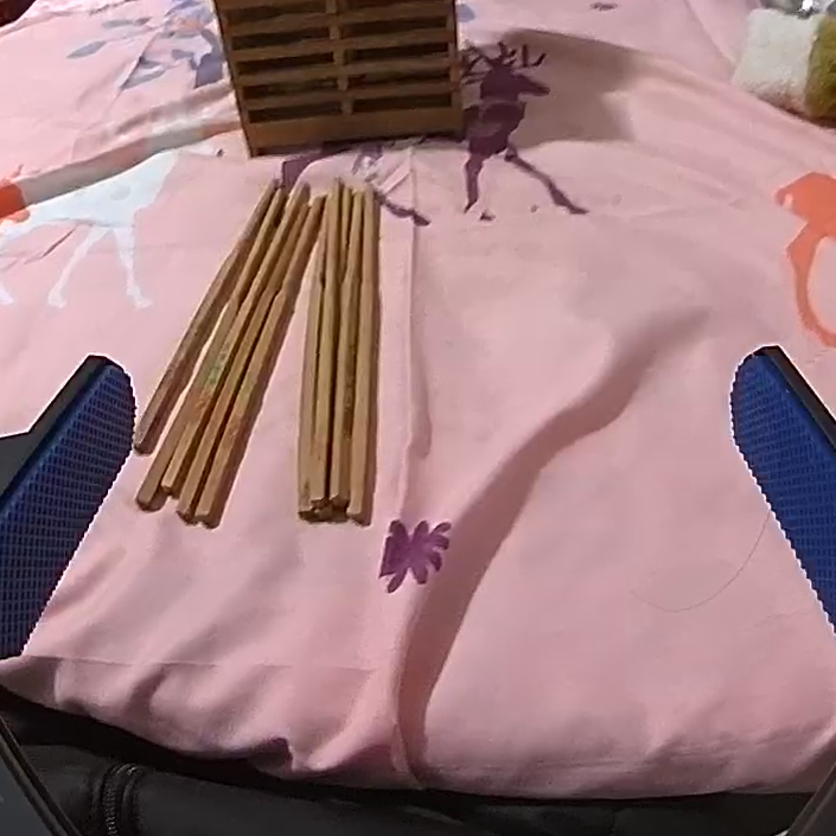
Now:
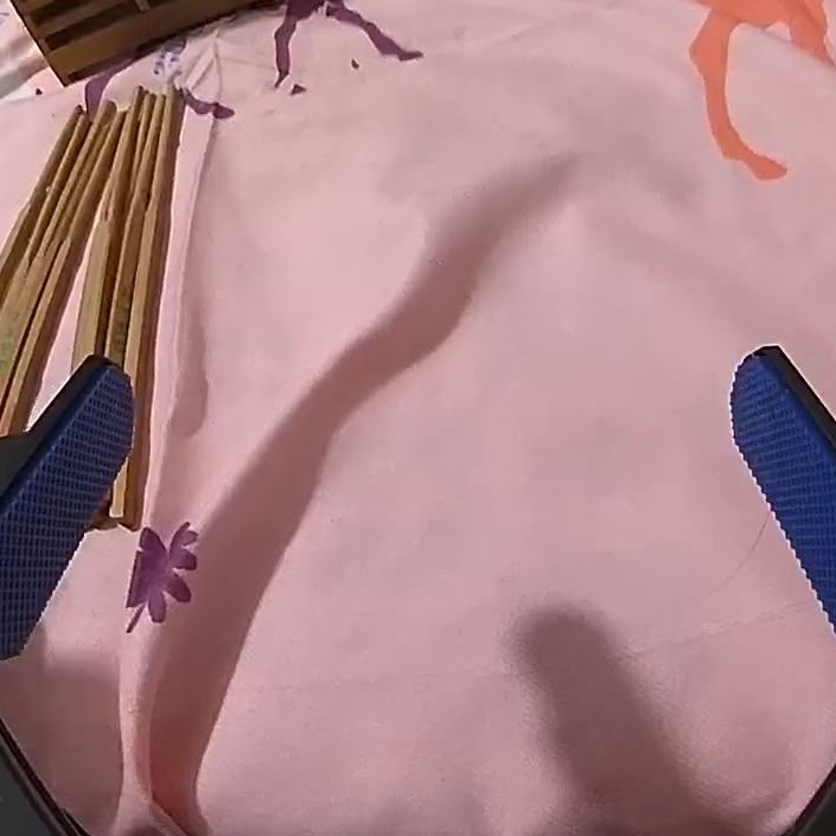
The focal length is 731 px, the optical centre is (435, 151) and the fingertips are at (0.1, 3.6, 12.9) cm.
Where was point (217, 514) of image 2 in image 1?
[464, 513]
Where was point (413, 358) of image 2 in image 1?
[593, 428]
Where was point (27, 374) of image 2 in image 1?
[251, 395]
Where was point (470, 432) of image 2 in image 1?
[631, 481]
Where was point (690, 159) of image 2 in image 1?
[781, 325]
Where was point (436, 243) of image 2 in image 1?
[618, 354]
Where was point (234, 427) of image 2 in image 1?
[458, 457]
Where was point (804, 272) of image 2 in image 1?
out of view
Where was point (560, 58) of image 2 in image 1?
[693, 237]
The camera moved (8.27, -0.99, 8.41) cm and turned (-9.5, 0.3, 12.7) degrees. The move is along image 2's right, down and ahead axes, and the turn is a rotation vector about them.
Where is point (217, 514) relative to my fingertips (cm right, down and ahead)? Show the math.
In image 1: (464, 513)
Lens distortion: too large to triangulate
Estimated depth: about 16.6 cm
Right of the camera: about -5.6 cm
Down from the camera: about 9.4 cm
From the fingertips = (right, down, depth) - fingertips = (-5.6, 9.4, 16.6) - (0.1, 3.6, 12.9) = (-5.7, 5.8, 3.7) cm
Between the fingers? no
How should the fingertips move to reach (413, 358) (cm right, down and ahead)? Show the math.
In image 1: (593, 428)
Lens distortion: too large to triangulate
Estimated depth: about 19.2 cm
Right of the camera: about -0.6 cm
Down from the camera: about 5.6 cm
From the fingertips = (right, down, depth) - fingertips = (-0.6, 5.6, 19.2) - (0.1, 3.6, 12.9) = (-0.7, 2.0, 6.3) cm
Between the fingers? no
